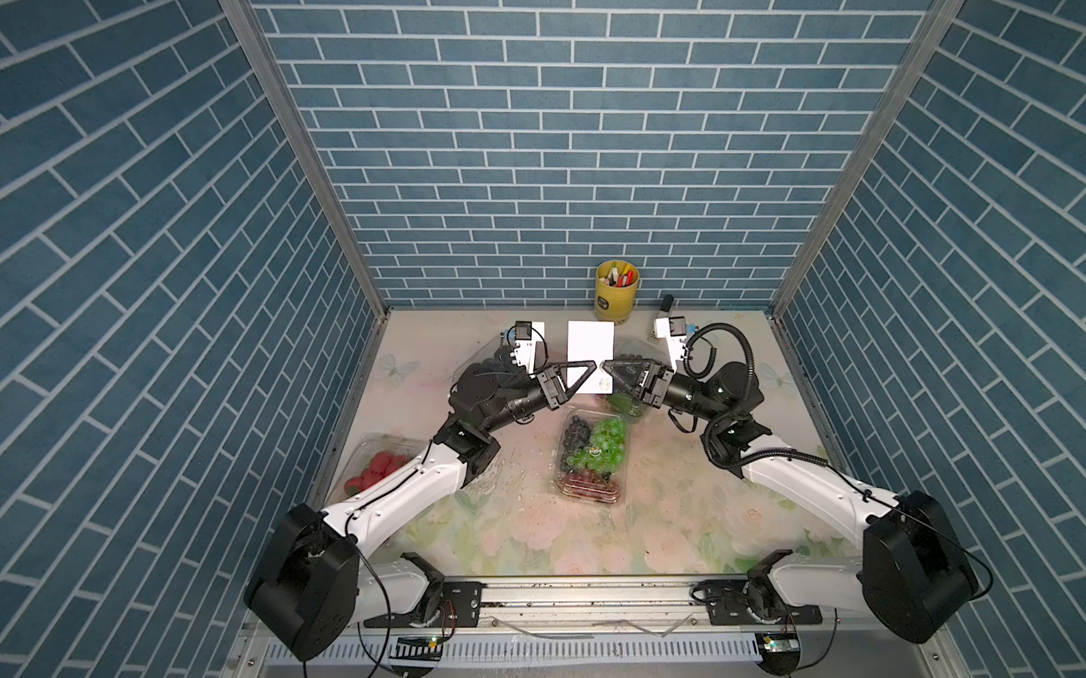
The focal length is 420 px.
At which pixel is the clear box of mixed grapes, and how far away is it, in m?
(593, 445), 0.873 m
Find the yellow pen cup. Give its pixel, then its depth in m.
(616, 286), 1.099 m
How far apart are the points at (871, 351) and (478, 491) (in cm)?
89.8
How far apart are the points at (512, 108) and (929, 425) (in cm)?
99.6
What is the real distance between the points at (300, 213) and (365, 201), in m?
0.15
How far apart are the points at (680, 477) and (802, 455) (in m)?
0.40
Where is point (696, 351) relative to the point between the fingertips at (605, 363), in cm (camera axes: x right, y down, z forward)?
14.7, -1.9, -0.7
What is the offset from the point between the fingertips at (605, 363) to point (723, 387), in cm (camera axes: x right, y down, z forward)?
15.5, 3.0, -10.5
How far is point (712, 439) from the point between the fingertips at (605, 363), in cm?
20.1
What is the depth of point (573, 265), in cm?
116.0
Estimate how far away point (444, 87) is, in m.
0.82
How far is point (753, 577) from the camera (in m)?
0.68
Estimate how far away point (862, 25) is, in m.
0.74
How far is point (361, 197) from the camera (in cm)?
99.3
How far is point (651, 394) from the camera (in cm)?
63.6
